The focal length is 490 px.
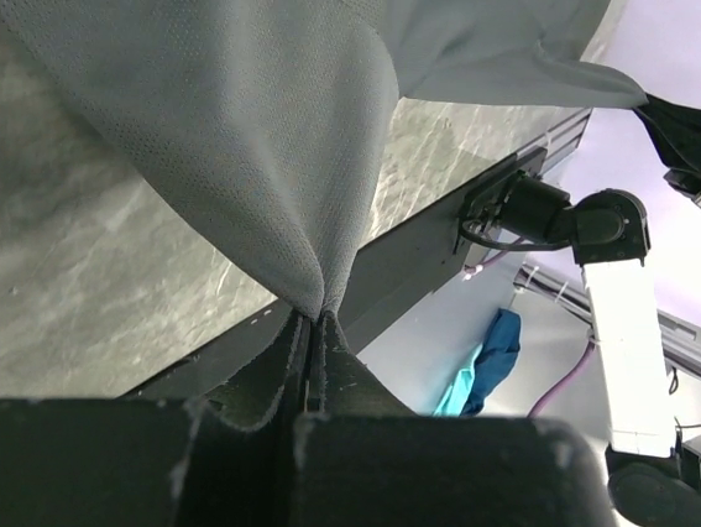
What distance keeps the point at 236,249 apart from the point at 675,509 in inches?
20.40

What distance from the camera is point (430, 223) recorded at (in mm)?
428

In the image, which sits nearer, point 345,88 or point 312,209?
point 312,209

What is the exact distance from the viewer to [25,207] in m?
0.15

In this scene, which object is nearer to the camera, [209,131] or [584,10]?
[209,131]

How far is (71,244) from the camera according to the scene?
0.17 m

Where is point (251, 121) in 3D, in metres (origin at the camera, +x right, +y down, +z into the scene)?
(-0.034, -0.049, 0.165)

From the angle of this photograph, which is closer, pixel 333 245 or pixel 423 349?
pixel 333 245

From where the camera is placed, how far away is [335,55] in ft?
0.62

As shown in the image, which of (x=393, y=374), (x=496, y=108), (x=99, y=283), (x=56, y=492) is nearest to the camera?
(x=56, y=492)

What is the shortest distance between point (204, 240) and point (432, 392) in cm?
60.8

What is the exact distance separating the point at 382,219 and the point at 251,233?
21.9cm

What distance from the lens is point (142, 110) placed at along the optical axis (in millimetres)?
145

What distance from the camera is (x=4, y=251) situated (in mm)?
152

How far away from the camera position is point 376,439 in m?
0.03

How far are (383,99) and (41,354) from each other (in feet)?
0.56

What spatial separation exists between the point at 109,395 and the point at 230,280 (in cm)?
7.8

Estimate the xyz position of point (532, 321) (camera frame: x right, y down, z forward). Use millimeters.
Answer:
(349, 110, 940)

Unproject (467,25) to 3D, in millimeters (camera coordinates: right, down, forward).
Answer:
(75, -152, 309)

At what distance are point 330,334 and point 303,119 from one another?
9.6 centimetres

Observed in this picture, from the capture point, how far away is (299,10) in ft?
0.58

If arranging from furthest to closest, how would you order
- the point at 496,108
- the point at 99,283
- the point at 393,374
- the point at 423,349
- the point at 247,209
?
the point at 423,349 > the point at 393,374 > the point at 496,108 > the point at 99,283 > the point at 247,209

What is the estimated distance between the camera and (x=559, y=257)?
83.2 centimetres
